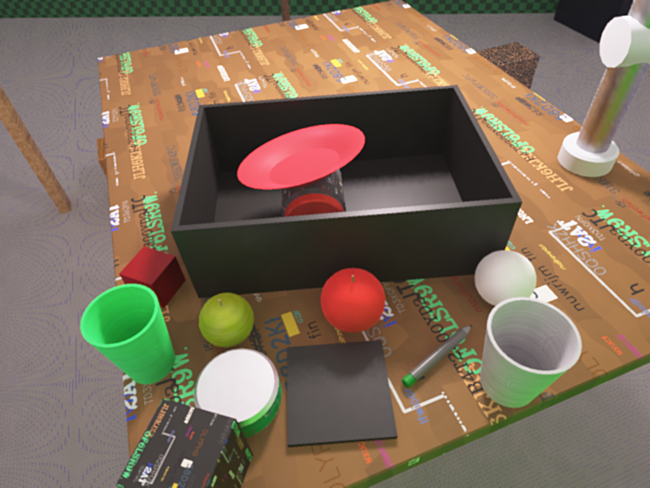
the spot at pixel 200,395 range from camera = 17.6 inches.
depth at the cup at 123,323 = 19.3 inches.
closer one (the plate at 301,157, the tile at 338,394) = The tile.
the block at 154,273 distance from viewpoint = 21.3 inches.
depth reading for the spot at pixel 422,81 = 36.3 inches.
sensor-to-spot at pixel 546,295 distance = 21.7 inches.
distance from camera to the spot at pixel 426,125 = 27.9 inches.
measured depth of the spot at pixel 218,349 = 20.6 inches.
